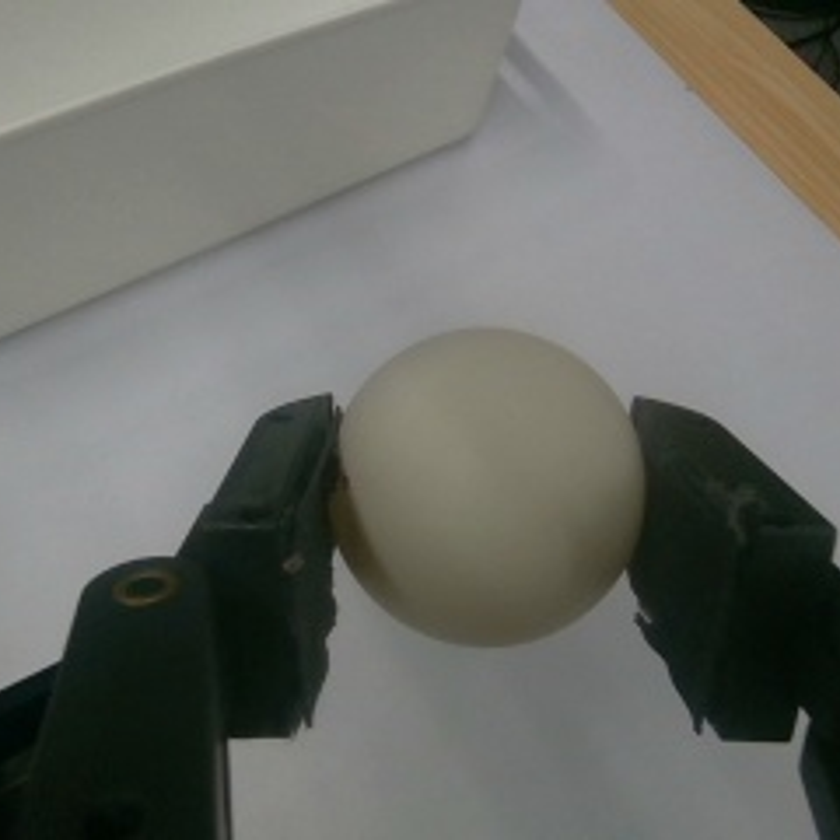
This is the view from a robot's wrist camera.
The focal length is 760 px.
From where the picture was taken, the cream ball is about 3.4 in away.
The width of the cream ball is 1.4 in.
